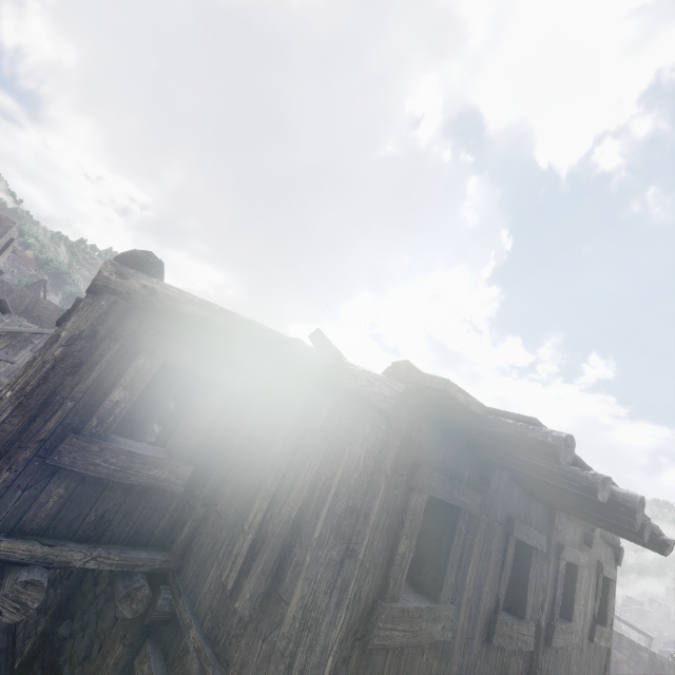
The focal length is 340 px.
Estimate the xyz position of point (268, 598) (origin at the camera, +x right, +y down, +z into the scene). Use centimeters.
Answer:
(-57, 216, 279)

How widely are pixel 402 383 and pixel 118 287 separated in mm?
3089

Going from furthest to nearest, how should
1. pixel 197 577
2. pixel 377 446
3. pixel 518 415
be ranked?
pixel 197 577 > pixel 377 446 > pixel 518 415

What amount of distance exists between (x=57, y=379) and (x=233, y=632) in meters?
2.77

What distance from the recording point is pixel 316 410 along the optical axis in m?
3.80

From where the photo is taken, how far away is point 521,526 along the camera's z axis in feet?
14.9

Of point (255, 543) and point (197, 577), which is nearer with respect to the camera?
point (255, 543)

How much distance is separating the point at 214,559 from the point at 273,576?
0.94m

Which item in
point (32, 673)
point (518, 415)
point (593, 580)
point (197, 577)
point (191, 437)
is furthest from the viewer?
point (593, 580)

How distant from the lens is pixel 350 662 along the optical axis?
2590mm

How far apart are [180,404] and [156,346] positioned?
8.47ft

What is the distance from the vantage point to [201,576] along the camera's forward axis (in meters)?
3.42

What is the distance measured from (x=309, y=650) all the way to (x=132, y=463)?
247 centimetres

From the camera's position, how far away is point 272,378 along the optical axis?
4730 mm

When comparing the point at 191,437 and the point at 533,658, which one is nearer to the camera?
the point at 191,437

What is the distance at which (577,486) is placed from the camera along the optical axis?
2998 mm

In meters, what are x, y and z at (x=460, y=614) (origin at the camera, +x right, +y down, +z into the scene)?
(1.33, 3.00, 3.65)

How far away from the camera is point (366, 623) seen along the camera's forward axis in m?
2.71

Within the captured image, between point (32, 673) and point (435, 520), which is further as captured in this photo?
point (32, 673)

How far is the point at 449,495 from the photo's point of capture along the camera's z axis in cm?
346

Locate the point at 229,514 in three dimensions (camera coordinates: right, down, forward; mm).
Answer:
(-1187, 1939, 3705)

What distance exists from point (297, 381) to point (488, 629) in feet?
12.3

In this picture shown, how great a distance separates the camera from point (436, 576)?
3.48 metres
